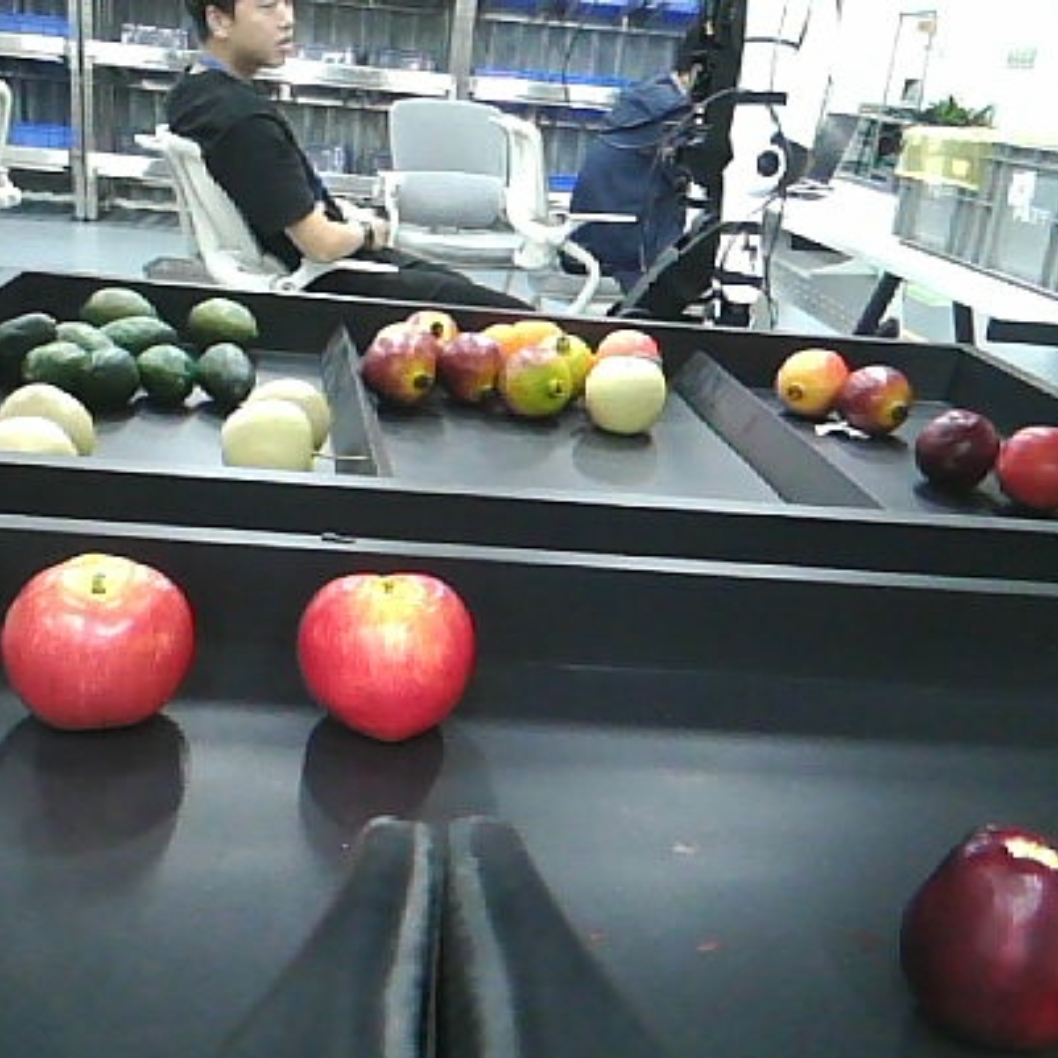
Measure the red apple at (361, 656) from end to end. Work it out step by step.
True span ~ 9.7 cm
Opposite edges: (299, 656), (473, 656)
Span in the image = 473 - 299 = 174 px
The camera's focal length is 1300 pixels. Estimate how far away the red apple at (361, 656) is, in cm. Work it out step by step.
Distance = focal length * true span / span in the image = 1300 * 9.7 / 174 = 72.5 cm
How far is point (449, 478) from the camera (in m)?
1.190
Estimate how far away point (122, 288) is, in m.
1.545
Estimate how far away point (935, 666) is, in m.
0.862
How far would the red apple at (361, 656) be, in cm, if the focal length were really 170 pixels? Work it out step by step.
Distance = focal length * true span / span in the image = 170 * 9.7 / 174 = 9.5 cm
